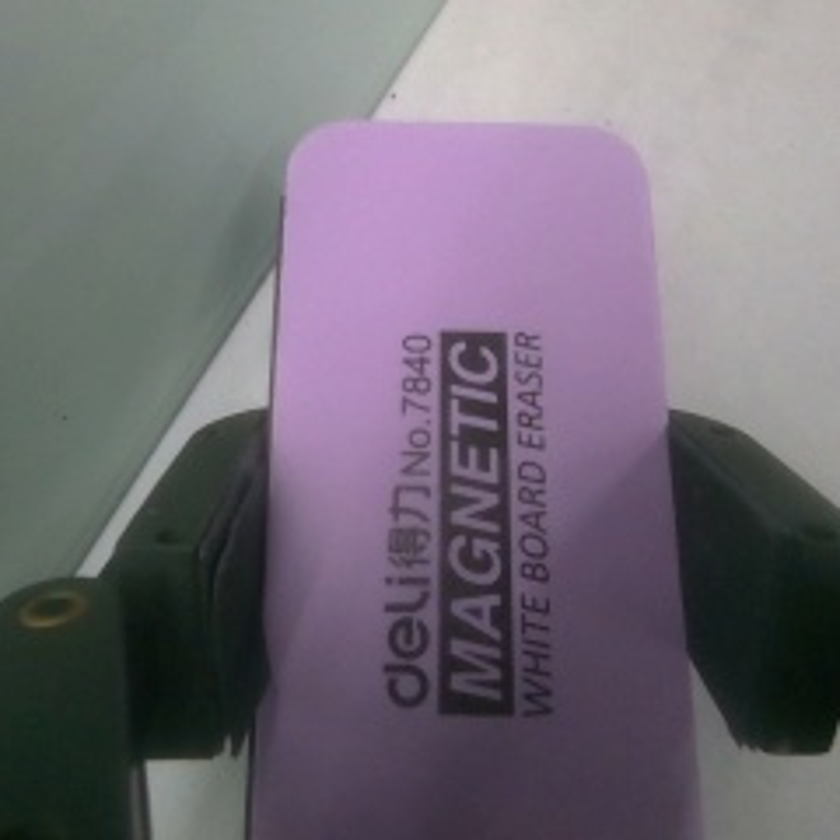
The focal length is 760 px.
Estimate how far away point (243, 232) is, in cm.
12.4
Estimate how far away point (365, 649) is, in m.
0.077
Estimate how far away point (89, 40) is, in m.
0.090
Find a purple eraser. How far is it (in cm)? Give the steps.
Position in the image: (477, 708)
Edge pixels: (271, 481), (666, 481)
Size in pixels = 666 - 271 = 395 px
Physical size ≈ 4.3 cm
Distance from the camera = focal length × physical size / size in pixels = 760 × 4.3 / 395 = 8.3 cm
